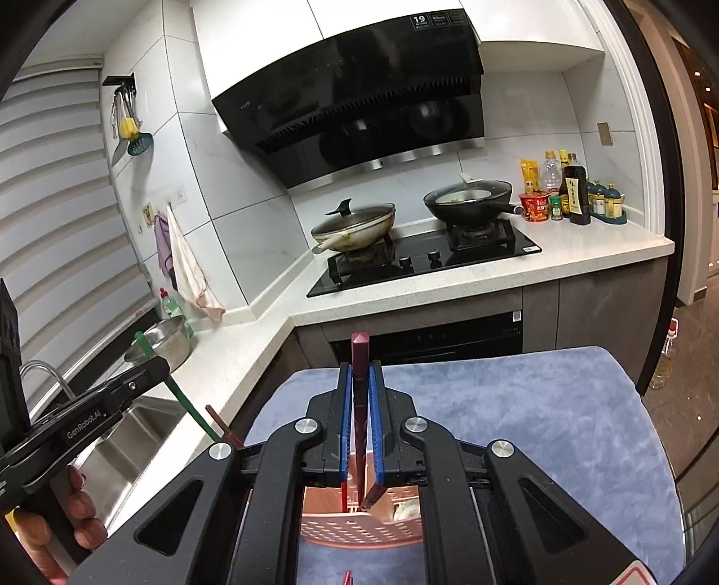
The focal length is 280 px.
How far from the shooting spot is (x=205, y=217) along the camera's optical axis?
73.5 centimetres

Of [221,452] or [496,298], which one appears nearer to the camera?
[221,452]

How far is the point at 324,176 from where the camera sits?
1116 millimetres

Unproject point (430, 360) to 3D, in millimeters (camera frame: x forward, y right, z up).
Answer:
(826, 212, -178)

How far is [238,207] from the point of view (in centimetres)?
87.4

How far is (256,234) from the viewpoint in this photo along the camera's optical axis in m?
0.960

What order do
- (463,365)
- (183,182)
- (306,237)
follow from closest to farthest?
(463,365), (183,182), (306,237)

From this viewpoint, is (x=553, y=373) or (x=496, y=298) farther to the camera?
(x=496, y=298)

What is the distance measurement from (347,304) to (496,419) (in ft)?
1.687

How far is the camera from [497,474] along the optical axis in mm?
54

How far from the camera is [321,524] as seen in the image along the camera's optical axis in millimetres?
197

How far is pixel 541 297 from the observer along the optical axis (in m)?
0.661

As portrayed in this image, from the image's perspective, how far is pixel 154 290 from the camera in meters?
0.930

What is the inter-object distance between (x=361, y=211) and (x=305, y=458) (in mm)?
947

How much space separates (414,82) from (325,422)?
955mm

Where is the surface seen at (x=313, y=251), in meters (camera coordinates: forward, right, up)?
(1.364, -0.236, 0.254)

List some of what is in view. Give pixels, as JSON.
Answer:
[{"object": "dark red chopstick", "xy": [361, 356]}]

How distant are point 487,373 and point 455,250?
1.715 ft
